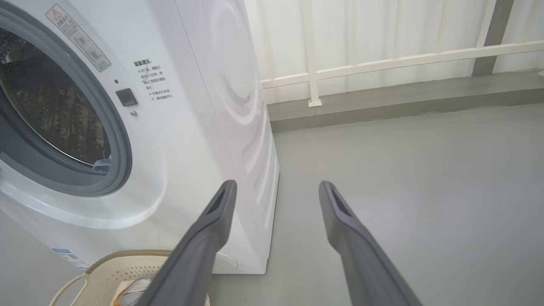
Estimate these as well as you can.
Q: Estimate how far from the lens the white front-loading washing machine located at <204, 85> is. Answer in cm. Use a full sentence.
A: The white front-loading washing machine located at <204, 85> is at a depth of 28.4 cm.
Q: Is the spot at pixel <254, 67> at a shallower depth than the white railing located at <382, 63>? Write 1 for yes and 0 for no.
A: 1
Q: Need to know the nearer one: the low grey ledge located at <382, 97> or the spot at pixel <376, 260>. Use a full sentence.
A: The nearer to the camera, of the low grey ledge located at <382, 97> and the spot at pixel <376, 260>, is the spot at pixel <376, 260>.
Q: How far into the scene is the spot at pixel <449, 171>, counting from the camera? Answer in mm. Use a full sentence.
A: The camera sees the spot at pixel <449, 171> at a depth of 663 mm.
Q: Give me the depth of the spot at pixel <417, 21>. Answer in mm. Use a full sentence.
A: In camera coordinates, the spot at pixel <417, 21> has a depth of 903 mm.
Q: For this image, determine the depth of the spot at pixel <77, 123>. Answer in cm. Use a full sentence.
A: Seen from the camera, the spot at pixel <77, 123> lies at a depth of 59.3 cm.
